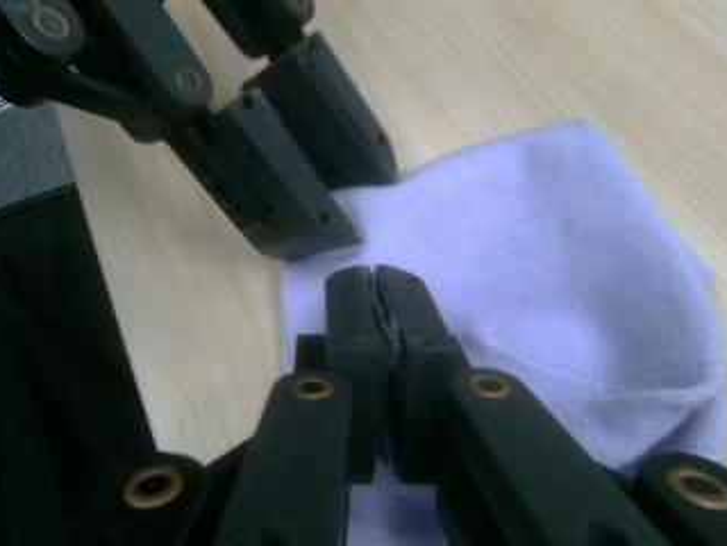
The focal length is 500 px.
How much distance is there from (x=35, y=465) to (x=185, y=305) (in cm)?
13.0

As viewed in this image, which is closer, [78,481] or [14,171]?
[78,481]

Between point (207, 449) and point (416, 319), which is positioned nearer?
point (416, 319)

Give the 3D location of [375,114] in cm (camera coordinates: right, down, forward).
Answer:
(0.3, -4.8, 15.0)

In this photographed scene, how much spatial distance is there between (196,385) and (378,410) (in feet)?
0.20

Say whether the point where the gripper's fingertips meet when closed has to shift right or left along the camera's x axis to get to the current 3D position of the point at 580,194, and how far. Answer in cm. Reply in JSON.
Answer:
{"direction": "right", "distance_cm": 4.4}

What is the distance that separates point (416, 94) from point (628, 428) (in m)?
0.11

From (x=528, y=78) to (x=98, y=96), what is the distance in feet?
0.40

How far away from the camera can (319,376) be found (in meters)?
0.07

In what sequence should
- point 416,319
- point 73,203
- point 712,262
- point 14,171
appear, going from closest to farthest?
1. point 416,319
2. point 712,262
3. point 73,203
4. point 14,171

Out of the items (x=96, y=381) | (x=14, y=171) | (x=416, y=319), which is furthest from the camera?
(x=14, y=171)

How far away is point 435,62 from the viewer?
15.8cm

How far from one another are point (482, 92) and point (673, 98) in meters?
0.05

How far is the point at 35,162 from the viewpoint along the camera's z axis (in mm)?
843

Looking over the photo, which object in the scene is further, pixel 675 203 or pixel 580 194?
pixel 675 203

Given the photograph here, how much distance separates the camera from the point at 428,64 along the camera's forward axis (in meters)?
0.16

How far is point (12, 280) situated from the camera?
0.27 meters

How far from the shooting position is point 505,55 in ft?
0.52

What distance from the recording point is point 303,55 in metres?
0.11

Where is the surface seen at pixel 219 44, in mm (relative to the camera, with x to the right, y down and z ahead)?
(-49, -78, 164)

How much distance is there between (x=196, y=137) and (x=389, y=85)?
80 mm

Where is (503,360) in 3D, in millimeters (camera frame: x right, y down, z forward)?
(25, 16, 93)

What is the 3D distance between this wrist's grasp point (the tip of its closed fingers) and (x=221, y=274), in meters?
0.04

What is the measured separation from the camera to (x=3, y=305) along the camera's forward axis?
23.6 cm

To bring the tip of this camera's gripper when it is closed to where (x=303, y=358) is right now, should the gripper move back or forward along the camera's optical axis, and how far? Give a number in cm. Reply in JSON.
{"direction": "back", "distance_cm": 3.3}

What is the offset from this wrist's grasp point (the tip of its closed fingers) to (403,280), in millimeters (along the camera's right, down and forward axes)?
(7, -5, -22)

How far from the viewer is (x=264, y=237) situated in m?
0.12
